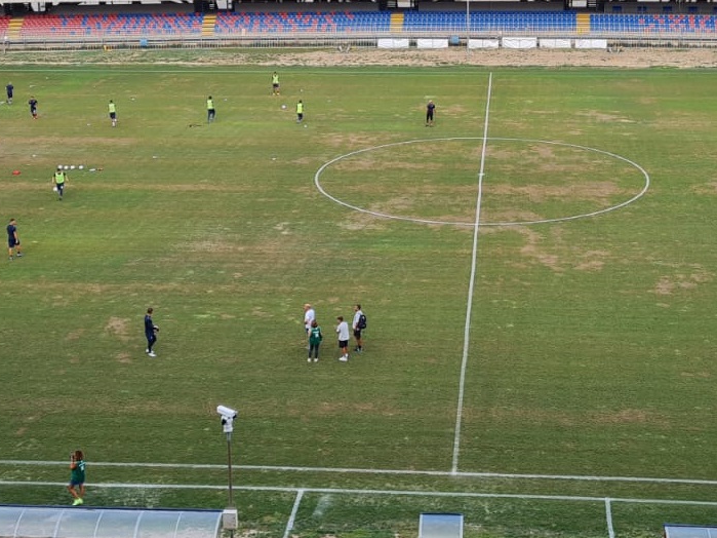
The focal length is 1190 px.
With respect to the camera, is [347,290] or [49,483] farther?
[347,290]

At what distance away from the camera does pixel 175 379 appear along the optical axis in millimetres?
28567

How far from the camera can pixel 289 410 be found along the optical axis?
1062 inches

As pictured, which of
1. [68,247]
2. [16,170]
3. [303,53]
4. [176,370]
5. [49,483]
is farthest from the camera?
[303,53]

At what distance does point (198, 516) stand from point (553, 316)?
560 inches

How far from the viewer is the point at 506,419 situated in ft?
85.8

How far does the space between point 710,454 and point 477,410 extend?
5158 mm

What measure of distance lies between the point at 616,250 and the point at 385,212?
852cm

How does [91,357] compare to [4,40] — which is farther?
[4,40]

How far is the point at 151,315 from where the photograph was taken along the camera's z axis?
30.9 m

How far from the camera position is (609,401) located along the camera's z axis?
87.5 feet

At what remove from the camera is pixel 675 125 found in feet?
176

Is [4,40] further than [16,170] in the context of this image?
Yes

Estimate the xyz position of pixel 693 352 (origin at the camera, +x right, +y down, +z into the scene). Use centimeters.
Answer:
(826, 206, 2905)

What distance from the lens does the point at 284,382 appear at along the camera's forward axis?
92.9 feet

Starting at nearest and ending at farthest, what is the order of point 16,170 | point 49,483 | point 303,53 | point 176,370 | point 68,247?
point 49,483, point 176,370, point 68,247, point 16,170, point 303,53

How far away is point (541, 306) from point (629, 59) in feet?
146

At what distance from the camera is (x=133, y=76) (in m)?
69.2

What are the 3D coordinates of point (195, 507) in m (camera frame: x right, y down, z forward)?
(-3.09, 4.53, 23.04)

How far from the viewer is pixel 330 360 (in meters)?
29.5

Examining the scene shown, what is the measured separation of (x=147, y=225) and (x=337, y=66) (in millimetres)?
33424

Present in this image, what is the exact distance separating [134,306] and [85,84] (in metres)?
36.5

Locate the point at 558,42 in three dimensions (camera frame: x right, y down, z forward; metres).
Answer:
(13.23, -14.96, 77.41)
